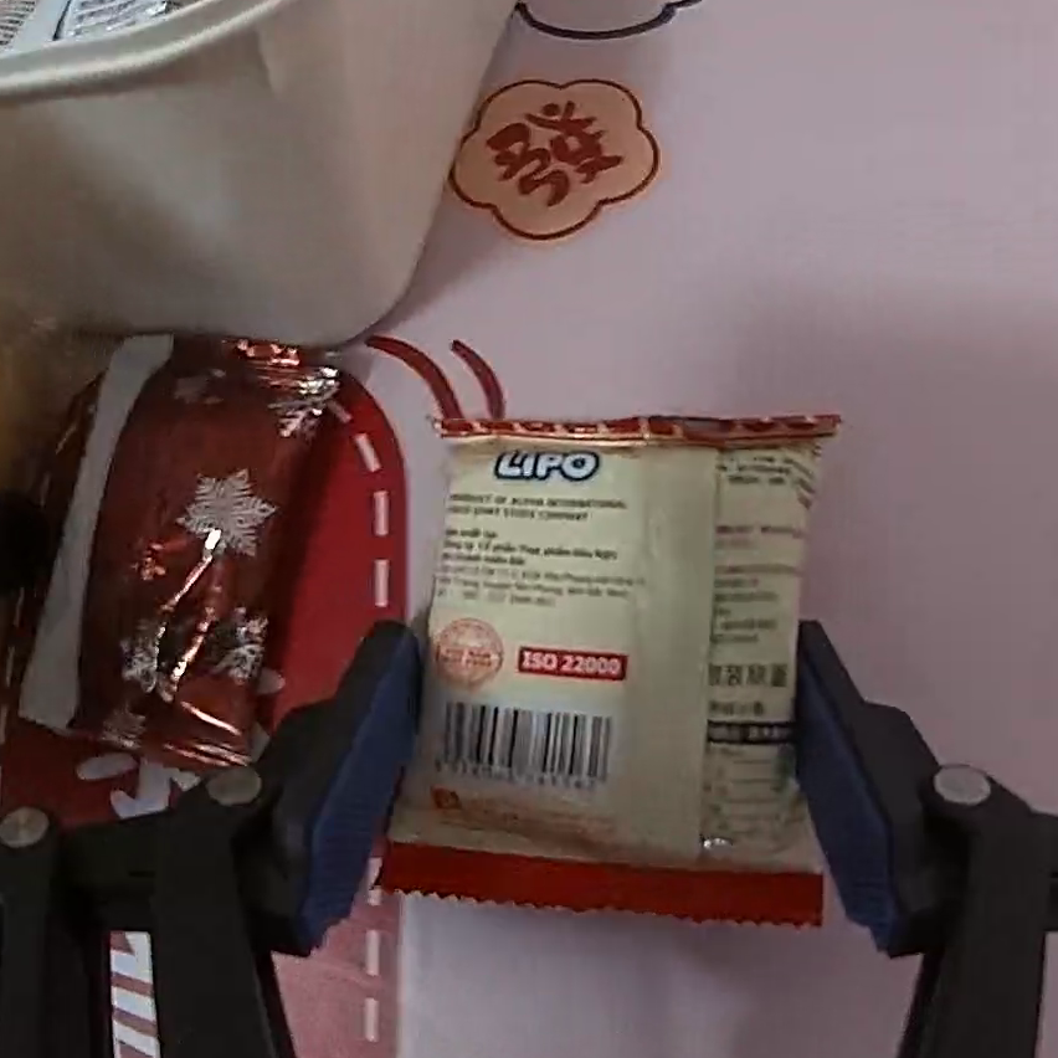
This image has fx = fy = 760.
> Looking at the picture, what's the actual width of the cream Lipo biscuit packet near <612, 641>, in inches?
2.2 inches.
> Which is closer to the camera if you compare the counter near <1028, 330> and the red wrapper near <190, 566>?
The red wrapper.
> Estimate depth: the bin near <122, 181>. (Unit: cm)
9.4 centimeters.
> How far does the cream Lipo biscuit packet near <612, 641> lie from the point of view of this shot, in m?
0.111 meters.
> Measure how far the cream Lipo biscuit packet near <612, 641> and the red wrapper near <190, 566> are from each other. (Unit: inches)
3.0 inches.
